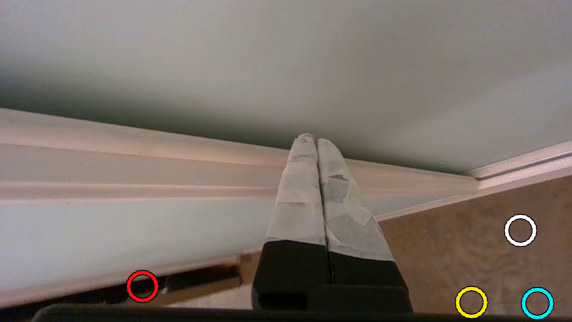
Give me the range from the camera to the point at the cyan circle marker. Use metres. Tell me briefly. About 0.595 m from the camera.
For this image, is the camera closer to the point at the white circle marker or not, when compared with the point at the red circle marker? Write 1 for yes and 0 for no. 1
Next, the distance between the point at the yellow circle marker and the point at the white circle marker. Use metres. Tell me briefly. ~0.202 m
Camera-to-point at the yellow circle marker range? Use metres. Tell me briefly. It's 0.671 m away.
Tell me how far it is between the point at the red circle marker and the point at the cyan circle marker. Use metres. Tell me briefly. Roughly 1.166 m.
